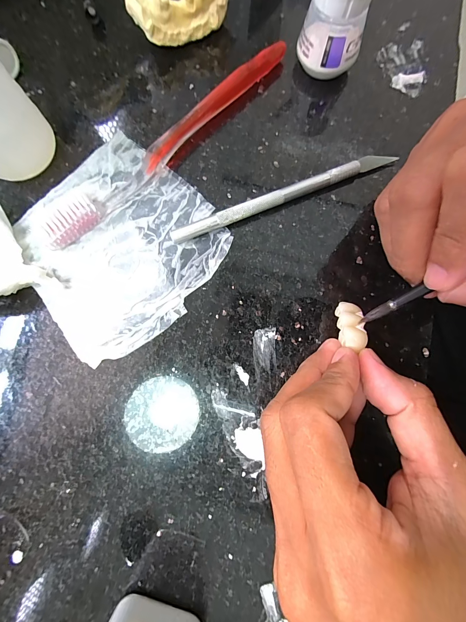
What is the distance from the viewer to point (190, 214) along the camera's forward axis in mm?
163

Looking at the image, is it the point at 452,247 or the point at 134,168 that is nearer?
the point at 452,247

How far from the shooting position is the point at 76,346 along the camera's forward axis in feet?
0.49

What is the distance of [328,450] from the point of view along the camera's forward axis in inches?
3.27

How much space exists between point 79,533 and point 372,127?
0.911ft

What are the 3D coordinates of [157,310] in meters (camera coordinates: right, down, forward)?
(-0.042, 0.000, 0.152)

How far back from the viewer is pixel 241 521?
0.431ft

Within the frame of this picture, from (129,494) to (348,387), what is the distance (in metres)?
0.12

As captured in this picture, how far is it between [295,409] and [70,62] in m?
0.26

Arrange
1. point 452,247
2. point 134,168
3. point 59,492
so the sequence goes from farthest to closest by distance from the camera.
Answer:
1. point 134,168
2. point 59,492
3. point 452,247

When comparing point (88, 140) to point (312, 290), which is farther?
point (88, 140)

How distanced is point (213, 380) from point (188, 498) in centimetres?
5.7

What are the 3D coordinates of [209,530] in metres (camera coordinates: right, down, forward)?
(-0.011, 0.106, 0.131)

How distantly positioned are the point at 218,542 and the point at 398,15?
338 mm

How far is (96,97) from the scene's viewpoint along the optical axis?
17.9 cm

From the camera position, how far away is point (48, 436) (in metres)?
0.14

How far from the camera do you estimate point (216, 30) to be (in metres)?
0.18

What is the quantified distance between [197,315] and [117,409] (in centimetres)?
6.5

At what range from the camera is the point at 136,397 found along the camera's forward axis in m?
0.14

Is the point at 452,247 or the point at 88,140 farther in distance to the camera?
the point at 88,140

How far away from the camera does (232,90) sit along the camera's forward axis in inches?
6.67

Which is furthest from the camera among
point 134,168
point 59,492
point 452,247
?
point 134,168

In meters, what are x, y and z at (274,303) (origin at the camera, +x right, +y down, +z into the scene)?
(0.023, -0.004, 0.151)
